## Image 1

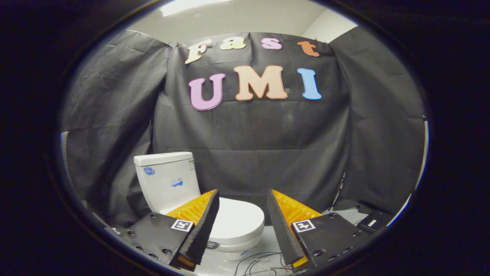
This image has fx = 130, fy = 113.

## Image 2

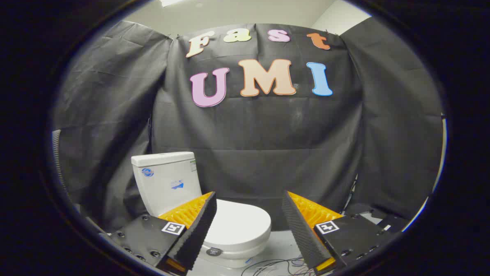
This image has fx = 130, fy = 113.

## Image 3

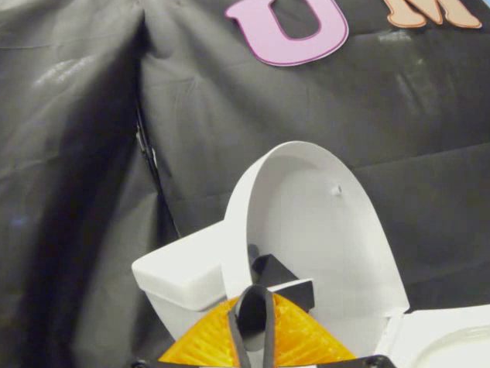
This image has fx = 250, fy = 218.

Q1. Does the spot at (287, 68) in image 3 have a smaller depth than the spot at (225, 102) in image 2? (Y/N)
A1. Y

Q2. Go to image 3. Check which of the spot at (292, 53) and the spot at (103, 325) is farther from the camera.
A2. the spot at (292, 53)

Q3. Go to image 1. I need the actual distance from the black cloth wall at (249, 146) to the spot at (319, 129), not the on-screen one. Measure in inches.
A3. 19.2 inches

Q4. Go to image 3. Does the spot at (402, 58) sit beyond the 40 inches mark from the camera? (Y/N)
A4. N

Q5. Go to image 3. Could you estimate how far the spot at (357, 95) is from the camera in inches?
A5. 19.7 inches

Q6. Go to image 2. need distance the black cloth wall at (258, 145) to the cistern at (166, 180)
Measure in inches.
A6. 21.5 inches

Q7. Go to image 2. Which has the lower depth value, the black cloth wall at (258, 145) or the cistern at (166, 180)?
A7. the cistern

